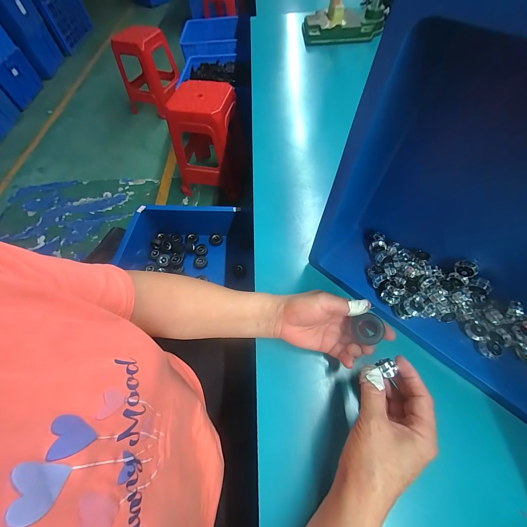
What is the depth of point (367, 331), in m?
0.290
